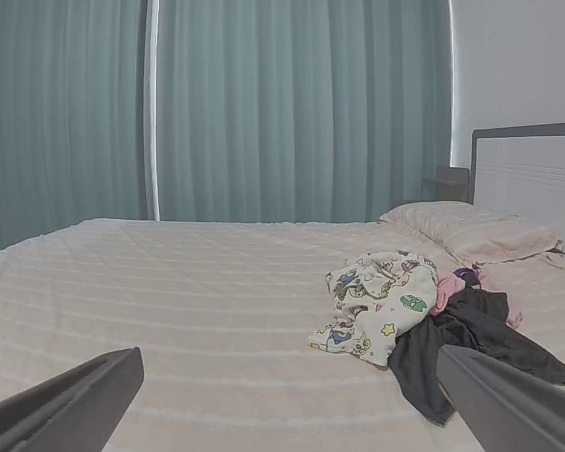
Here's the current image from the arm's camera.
1. Say the depth of the surface at (493, 25). (in feet)
Roughly 3.8 feet
2. Determine whether the surface at (61, 155) is located at a distance greater than 20 feet from the camera. Write 1 for yes and 0 for no.
0
3. How far away from the viewer does the surface at (461, 213) sit in feet?
Roughly 4.1 feet
4. Looking at this photo, is the surface at (546, 342) farther from the camera than the surface at (20, 110)? Write 1 for yes and 0 for no.
0
5. In this picture, how far from the camera is the surface at (526, 256) in feet?
Roughly 3.0 feet
6. How far is the surface at (476, 2) from where the picture was taken in feet?
Roughly 4.1 feet
7. Quick check: how far is the surface at (476, 2) from the surface at (493, 25) in feet?
Roughly 0.7 feet
